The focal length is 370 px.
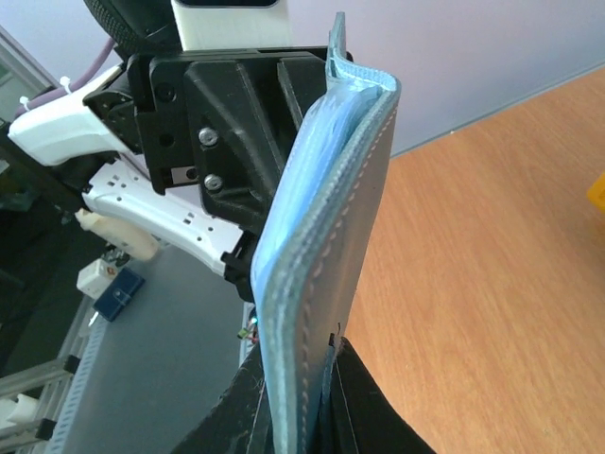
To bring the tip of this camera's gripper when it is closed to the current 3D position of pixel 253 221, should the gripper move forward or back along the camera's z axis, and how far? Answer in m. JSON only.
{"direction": "forward", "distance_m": 0.051}

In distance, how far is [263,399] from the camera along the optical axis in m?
0.062

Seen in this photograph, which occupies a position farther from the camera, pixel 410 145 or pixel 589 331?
pixel 410 145

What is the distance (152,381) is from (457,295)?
0.479 meters

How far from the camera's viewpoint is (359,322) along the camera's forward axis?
1.605 ft

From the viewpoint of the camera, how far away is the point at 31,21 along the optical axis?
54.9 cm

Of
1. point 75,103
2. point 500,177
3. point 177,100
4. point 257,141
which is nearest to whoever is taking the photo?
point 257,141

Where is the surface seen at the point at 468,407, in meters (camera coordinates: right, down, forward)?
(0.169, 0.183, 0.369)

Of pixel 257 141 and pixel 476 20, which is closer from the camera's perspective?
pixel 257 141

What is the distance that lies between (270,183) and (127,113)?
0.196 meters

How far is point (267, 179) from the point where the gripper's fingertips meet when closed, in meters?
0.054

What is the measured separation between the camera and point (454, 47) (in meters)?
0.612

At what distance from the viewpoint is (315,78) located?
14.3 cm

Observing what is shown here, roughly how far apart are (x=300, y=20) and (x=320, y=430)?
0.611 meters

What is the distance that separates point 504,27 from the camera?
0.593 meters

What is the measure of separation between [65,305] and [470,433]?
115.37 inches

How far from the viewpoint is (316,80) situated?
14.2 centimetres

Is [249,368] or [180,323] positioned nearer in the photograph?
[249,368]

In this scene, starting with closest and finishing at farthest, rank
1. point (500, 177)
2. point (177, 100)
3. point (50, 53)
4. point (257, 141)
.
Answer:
point (257, 141)
point (177, 100)
point (500, 177)
point (50, 53)

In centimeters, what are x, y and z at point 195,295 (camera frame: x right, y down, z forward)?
(-19.1, 13.0, 67.9)

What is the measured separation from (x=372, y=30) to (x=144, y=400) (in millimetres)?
684

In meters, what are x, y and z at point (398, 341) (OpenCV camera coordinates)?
(0.119, 0.142, 0.447)

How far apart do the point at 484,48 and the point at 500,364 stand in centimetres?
50.7

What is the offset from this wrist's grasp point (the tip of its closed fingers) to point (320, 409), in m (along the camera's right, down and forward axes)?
(0.004, 0.003, -0.022)

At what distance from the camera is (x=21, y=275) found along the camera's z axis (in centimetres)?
333.9

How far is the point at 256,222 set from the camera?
0.145 metres

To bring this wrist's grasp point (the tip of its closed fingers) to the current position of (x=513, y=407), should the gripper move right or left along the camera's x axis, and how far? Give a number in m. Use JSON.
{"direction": "right", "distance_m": 0.204}
